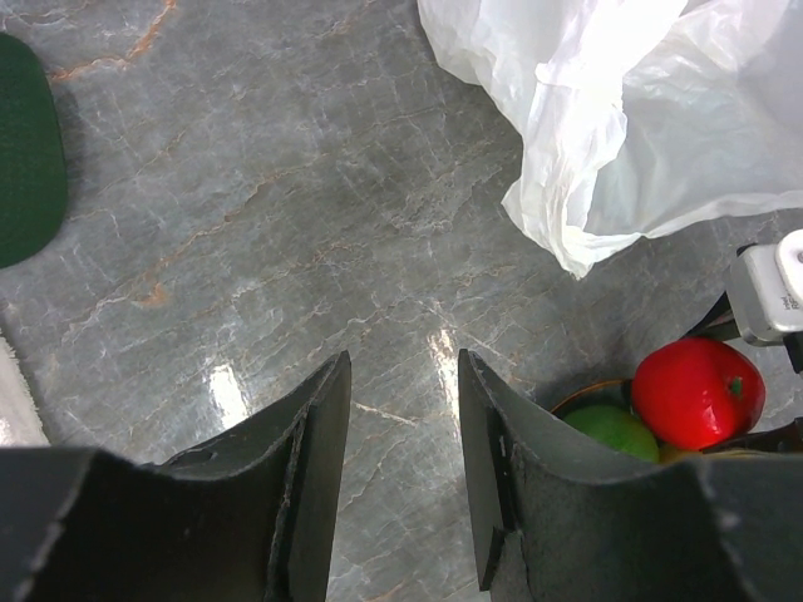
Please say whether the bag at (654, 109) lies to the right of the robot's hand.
Yes.
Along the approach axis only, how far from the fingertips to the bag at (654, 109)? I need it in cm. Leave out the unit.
29.1
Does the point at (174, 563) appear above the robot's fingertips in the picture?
No.
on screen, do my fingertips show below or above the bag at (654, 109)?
Below.
